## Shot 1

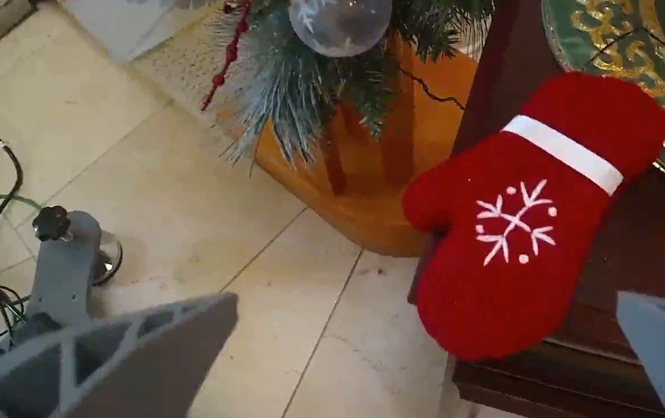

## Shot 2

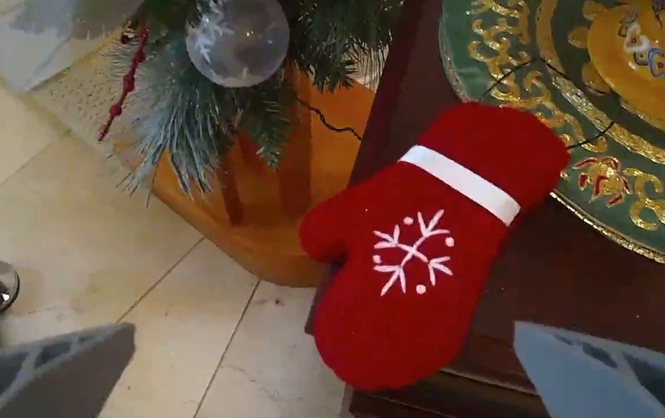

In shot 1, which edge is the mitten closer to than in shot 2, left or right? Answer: right
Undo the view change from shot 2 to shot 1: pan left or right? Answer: right
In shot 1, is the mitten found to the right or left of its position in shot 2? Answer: right
